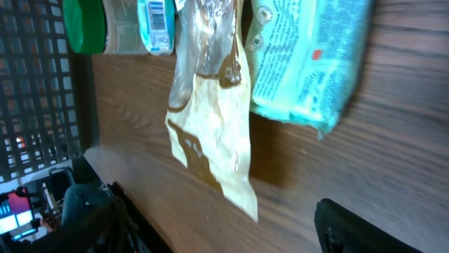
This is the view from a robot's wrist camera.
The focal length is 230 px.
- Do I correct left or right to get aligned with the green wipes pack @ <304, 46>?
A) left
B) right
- B) right
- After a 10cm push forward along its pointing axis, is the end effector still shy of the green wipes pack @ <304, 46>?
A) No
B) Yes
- A) No
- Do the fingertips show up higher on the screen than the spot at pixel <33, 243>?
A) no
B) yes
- B) yes
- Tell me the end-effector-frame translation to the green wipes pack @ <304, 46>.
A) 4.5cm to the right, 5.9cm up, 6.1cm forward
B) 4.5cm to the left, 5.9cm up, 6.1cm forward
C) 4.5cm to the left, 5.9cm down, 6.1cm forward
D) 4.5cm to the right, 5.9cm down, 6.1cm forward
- A) 4.5cm to the right, 5.9cm up, 6.1cm forward
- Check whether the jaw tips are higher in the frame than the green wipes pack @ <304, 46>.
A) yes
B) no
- B) no
